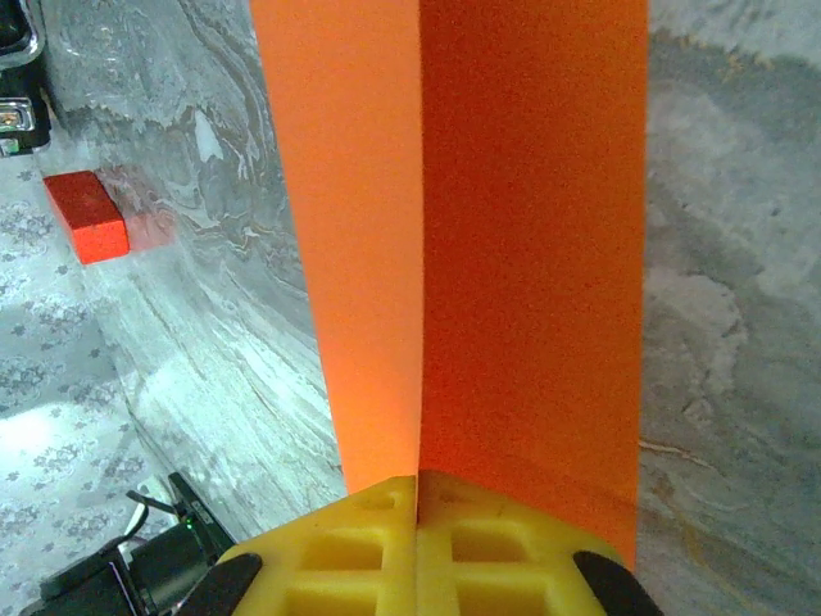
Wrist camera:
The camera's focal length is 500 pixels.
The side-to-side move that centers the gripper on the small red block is 20.1 cm left.
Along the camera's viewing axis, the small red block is 31.0 cm out.
